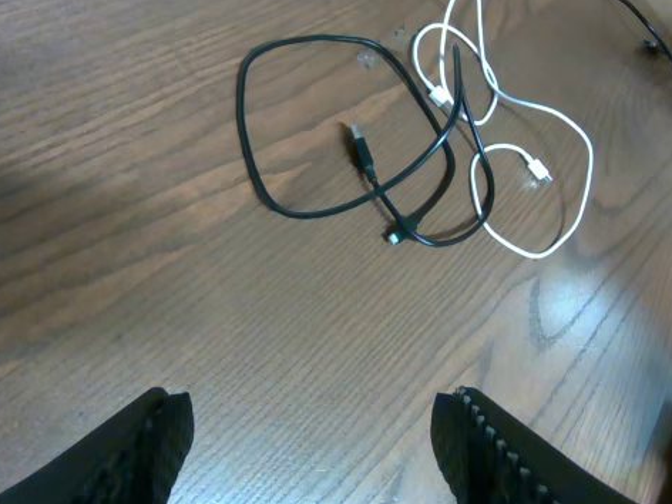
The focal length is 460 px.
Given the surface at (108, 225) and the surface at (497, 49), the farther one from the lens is the surface at (497, 49).
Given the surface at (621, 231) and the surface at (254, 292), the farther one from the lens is the surface at (621, 231).
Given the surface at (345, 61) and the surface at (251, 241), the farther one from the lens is the surface at (345, 61).
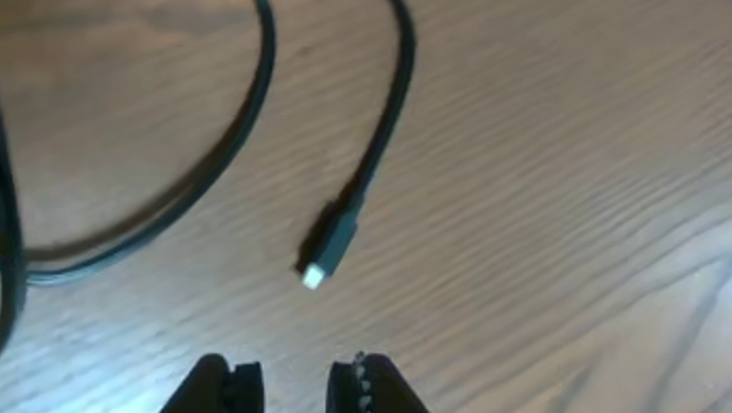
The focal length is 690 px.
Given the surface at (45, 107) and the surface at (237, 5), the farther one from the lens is the surface at (237, 5).
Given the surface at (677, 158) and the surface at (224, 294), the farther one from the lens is the surface at (677, 158).
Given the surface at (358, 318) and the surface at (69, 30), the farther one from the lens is the surface at (358, 318).
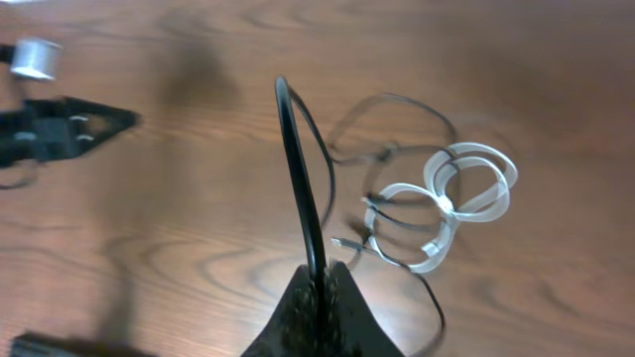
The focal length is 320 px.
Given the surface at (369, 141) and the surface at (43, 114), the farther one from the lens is the surface at (369, 141).
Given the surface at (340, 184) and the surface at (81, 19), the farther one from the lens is the surface at (81, 19).
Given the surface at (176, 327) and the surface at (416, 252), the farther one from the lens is the surface at (176, 327).
